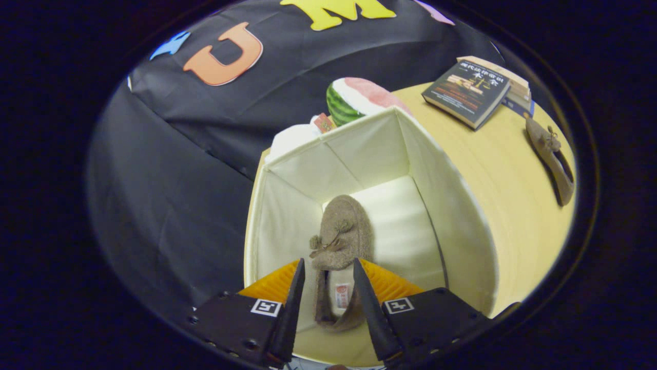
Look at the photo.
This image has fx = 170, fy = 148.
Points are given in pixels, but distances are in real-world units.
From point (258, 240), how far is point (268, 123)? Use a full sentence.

The distance of point (258, 240) from point (268, 123) is about 61.2 centimetres.

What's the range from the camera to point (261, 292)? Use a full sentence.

From the lens, point (261, 292) is about 7.6 centimetres away.

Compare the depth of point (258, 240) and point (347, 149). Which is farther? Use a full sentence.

From the camera's viewpoint, the farther of point (258, 240) and point (347, 149) is point (347, 149).

